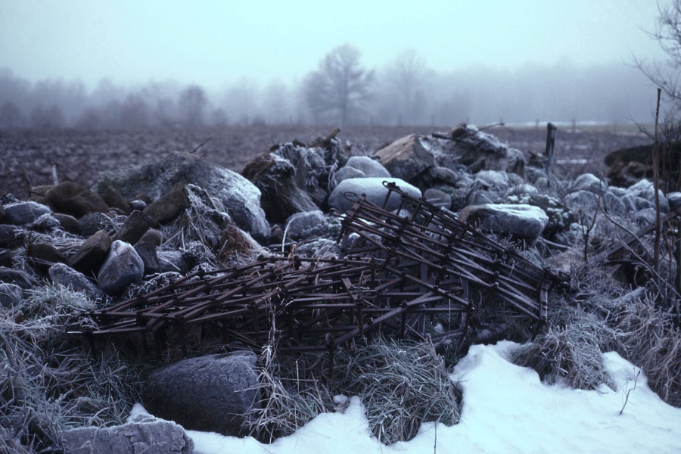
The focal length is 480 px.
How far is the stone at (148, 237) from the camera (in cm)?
441.4
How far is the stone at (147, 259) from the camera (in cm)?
395.3
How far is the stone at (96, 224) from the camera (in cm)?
480.9
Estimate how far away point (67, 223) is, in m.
4.801
